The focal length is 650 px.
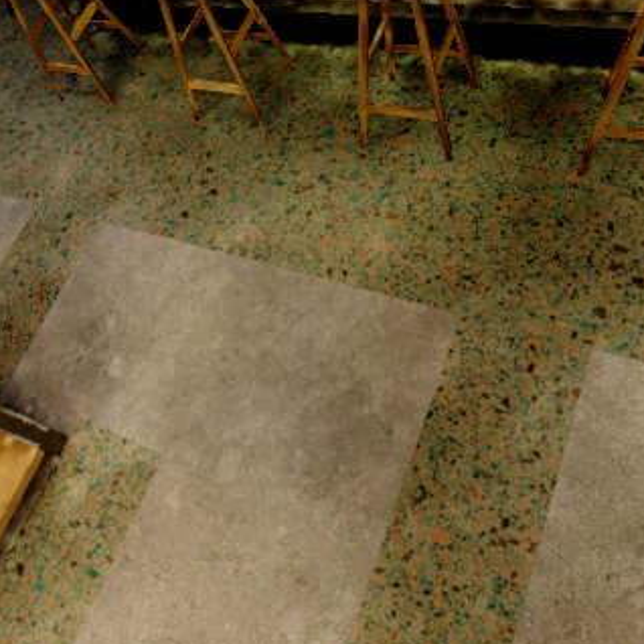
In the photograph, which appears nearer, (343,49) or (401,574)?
(401,574)

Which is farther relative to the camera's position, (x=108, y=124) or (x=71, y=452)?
(x=108, y=124)

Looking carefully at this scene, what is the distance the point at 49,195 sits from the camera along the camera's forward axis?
365 centimetres

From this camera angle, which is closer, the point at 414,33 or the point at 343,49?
the point at 414,33

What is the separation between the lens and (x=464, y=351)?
272 centimetres

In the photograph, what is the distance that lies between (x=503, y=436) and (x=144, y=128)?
259cm

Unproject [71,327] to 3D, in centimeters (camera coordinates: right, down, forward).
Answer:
(-130, 2, 322)

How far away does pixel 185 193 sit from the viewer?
11.2 feet

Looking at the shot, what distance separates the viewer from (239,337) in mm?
2979

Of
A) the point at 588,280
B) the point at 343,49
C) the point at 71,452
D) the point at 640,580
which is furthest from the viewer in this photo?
the point at 343,49

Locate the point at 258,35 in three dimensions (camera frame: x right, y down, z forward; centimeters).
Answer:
(-35, -154, 336)

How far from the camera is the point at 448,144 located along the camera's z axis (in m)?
3.01

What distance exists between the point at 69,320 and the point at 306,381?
133 cm

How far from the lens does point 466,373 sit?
268cm

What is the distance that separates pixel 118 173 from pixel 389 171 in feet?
5.12

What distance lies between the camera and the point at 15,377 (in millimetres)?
3179

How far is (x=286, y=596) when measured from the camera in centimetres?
250

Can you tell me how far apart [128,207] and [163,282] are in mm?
568

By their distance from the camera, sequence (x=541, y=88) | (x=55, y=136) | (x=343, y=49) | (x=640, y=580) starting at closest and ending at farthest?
(x=640, y=580) → (x=541, y=88) → (x=343, y=49) → (x=55, y=136)

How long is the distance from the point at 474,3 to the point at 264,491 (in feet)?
8.15

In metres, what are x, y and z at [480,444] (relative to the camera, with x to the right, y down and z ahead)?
(0.58, 0.45, 2.56)

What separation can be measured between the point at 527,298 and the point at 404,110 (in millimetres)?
993

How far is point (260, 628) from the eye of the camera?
247 centimetres
